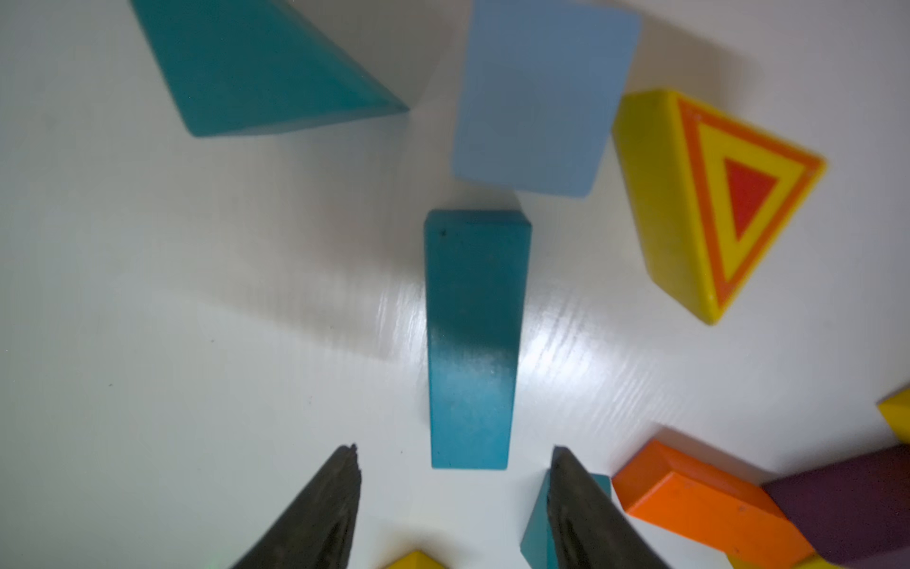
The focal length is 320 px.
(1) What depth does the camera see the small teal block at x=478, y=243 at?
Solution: approx. 8.6 centimetres
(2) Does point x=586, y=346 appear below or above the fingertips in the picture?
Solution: above
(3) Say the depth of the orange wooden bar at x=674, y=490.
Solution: approx. 12.3 centimetres
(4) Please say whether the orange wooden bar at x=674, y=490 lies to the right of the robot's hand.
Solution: yes
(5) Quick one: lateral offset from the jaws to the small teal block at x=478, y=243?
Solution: 0.6 centimetres right
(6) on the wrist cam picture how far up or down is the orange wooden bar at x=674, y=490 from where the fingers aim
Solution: 3.5 centimetres down
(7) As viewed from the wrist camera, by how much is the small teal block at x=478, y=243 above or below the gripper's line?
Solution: 5.8 centimetres up
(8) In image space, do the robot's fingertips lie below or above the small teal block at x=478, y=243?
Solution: below
